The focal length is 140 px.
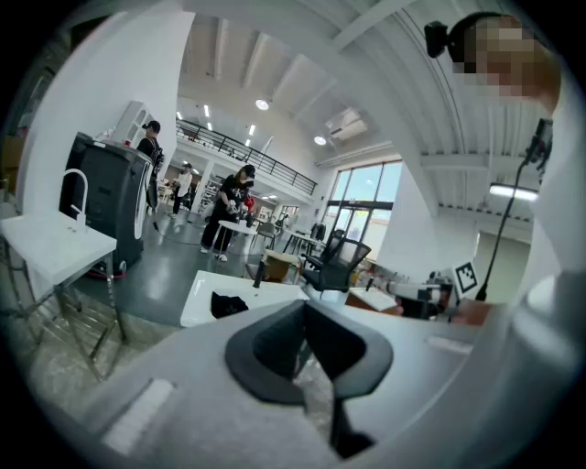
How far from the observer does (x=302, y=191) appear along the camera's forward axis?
690.9cm

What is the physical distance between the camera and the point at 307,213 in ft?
23.785

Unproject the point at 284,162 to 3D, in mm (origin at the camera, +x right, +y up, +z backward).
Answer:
(-761, 3473, -6394)

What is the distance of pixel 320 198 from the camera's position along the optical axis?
692.9cm

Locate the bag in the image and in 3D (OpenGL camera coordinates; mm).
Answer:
(227, 303), at (-281, -277, -468)

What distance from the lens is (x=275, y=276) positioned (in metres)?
1.149

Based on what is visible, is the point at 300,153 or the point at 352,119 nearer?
the point at 352,119

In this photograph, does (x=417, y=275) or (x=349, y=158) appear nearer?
(x=417, y=275)

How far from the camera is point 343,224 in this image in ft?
18.748

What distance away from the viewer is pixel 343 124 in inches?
165.54

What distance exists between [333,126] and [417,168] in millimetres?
4359

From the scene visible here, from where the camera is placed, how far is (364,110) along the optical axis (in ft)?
11.543

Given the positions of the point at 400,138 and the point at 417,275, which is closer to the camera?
the point at 400,138

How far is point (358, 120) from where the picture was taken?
3967 millimetres

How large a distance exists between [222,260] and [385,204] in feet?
16.194

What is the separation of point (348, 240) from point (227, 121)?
779.7 centimetres

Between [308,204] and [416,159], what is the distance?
5.922 m

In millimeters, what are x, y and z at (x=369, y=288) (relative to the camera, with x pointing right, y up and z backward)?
(870, -694, -1555)
